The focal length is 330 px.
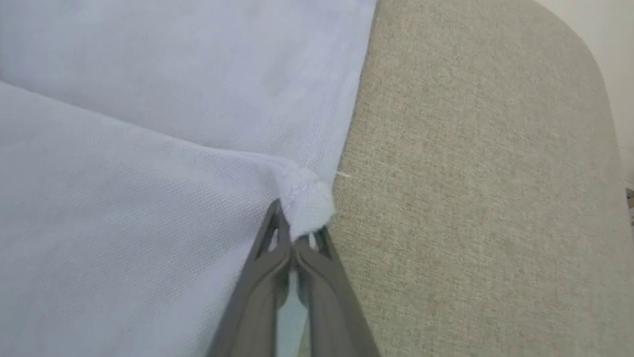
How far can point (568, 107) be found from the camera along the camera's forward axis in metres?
0.248

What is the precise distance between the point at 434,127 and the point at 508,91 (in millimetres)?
78

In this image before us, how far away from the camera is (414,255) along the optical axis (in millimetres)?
159

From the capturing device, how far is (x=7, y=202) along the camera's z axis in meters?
0.100

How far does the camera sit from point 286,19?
17.3 cm

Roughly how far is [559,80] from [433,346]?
0.744 ft

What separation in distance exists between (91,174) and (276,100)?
8.2 centimetres

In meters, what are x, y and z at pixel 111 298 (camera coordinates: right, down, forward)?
(-0.067, 0.039, 0.104)

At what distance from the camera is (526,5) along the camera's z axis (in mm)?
280

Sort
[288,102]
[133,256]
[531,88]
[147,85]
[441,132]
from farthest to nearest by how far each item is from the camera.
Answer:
1. [531,88]
2. [441,132]
3. [288,102]
4. [147,85]
5. [133,256]

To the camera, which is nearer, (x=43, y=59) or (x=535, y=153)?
(x=43, y=59)

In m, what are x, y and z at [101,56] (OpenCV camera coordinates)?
(-0.090, -0.051, 0.128)

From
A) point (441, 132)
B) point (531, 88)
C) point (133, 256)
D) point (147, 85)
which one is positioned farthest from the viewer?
point (531, 88)

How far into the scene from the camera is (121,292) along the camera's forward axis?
105mm

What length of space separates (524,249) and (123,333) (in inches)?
7.55

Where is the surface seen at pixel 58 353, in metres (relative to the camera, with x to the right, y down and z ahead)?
(-0.078, 0.054, 0.094)

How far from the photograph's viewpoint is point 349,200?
155 mm

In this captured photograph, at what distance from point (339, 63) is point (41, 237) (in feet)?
0.487

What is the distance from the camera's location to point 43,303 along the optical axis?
97 mm

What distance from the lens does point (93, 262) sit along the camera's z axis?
104mm

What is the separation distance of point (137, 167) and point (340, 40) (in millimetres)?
124

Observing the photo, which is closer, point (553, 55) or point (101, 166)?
point (101, 166)

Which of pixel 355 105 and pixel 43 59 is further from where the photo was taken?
pixel 355 105
